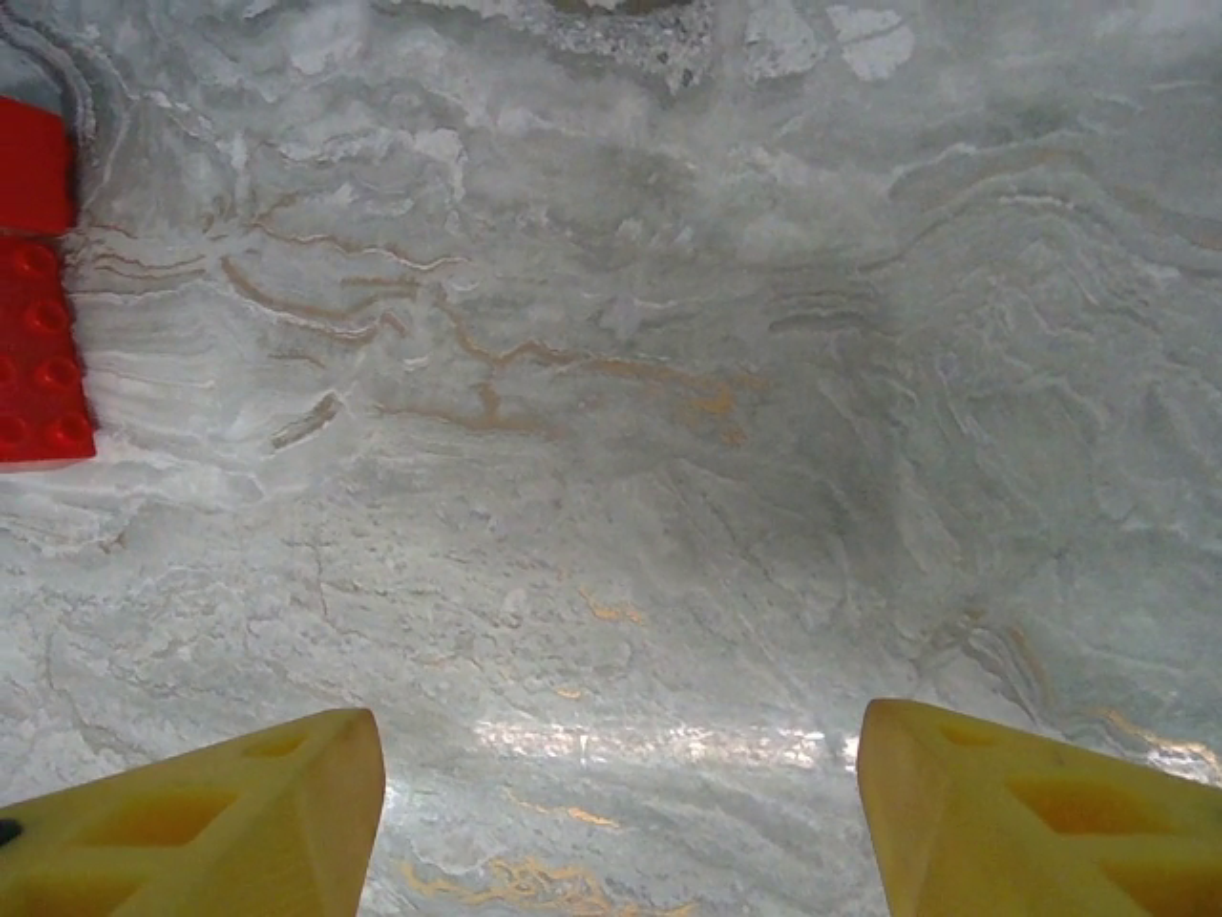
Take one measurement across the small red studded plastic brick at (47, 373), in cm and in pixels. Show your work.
Real span: about 6.1 cm
Opposite edges: (47, 247), (47, 463)
Span in pixels = 463 - 247 = 216 px
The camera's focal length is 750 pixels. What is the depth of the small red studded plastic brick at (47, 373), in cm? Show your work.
Depth = focal length * real span / span in pixels = 750 * 6.1 / 216 = 21.2 cm
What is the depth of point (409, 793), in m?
0.18
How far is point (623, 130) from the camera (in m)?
0.15
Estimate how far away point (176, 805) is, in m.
0.07
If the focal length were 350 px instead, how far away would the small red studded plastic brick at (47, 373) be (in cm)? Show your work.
Depth = focal length * real span / span in pixels = 350 * 6.1 / 216 = 9.9 cm
